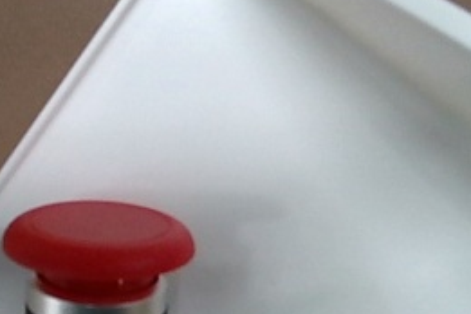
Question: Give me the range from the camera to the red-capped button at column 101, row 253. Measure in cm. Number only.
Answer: 13.6

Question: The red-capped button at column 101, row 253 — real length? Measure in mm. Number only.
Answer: 38

